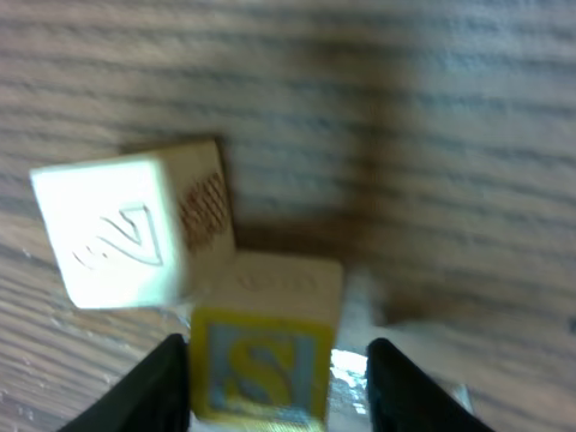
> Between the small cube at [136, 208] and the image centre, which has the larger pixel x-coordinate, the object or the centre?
the centre
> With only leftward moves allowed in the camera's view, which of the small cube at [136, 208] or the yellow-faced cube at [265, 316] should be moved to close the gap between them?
the yellow-faced cube
